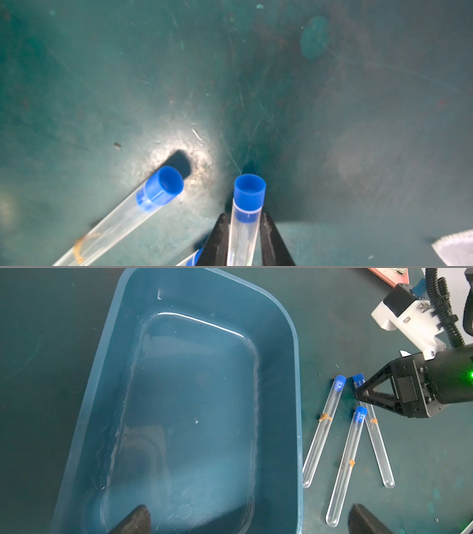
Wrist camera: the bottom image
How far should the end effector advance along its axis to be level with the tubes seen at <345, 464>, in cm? 16.2 centimetres forward.
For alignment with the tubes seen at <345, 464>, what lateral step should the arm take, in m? Maybe 0.128 metres to the right.
